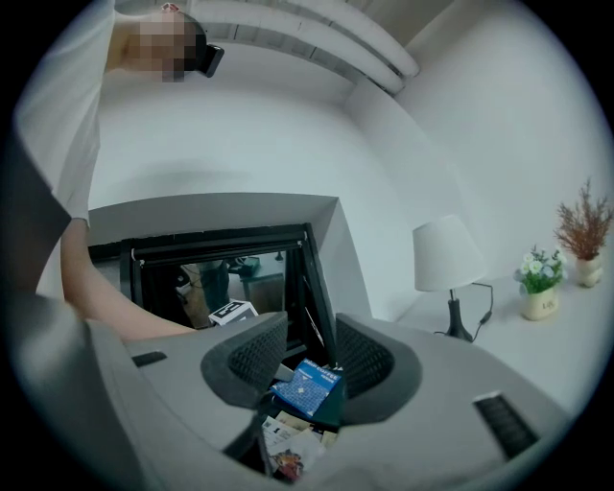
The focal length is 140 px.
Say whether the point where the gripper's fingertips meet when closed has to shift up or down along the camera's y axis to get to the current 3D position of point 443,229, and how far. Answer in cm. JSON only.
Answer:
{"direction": "up", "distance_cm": 8.4}

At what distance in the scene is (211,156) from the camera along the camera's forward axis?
1.291 feet

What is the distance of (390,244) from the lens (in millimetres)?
679

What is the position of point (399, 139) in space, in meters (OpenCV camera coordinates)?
(0.633, -0.735, 0.801)

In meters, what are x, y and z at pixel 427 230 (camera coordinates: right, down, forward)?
(0.293, -0.030, 0.304)

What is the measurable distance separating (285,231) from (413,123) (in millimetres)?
1126

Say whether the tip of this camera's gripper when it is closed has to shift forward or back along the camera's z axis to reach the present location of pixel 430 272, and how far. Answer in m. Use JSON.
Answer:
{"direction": "forward", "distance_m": 0.179}

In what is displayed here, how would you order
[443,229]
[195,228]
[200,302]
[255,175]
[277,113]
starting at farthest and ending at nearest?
[200,302]
[277,113]
[195,228]
[255,175]
[443,229]

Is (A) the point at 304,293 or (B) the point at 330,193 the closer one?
(B) the point at 330,193

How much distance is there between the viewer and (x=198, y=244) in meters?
0.535

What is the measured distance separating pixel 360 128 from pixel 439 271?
4.371ft

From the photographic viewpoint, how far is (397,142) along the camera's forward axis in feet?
2.680

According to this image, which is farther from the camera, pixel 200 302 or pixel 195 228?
pixel 200 302

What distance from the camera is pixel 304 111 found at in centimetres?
75.0

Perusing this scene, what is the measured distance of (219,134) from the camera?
16.95 inches

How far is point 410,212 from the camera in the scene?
0.854m

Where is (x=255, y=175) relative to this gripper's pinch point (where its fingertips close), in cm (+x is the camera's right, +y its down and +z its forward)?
(-18.0, -28.5, 34.3)

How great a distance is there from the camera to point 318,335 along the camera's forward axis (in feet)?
2.514

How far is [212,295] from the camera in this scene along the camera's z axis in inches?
53.94

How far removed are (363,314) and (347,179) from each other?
24.45 inches

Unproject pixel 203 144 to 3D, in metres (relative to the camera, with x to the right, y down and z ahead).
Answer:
(-0.386, -0.357, 0.391)

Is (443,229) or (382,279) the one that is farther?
(382,279)

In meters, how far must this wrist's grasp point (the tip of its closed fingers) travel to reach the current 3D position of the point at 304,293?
0.797

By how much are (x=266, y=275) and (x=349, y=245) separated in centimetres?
109.0

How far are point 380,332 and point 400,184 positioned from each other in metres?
1.102

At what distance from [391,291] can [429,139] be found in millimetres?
955

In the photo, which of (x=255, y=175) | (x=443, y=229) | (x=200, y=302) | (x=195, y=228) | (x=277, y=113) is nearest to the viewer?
(x=443, y=229)
